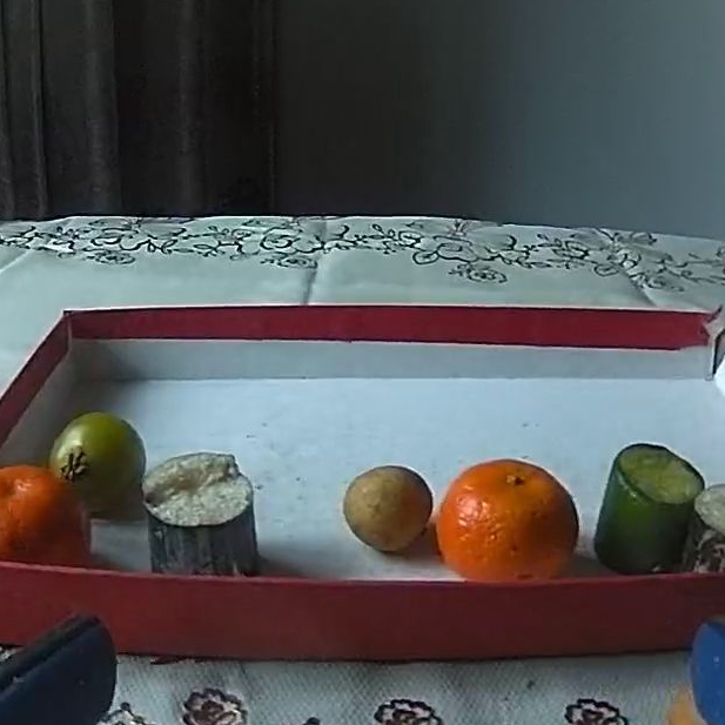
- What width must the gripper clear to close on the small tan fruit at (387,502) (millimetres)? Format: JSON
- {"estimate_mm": 28}
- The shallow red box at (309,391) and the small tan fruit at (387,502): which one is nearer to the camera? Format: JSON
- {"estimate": "small tan fruit"}
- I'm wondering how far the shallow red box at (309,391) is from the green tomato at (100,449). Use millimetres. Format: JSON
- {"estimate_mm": 121}
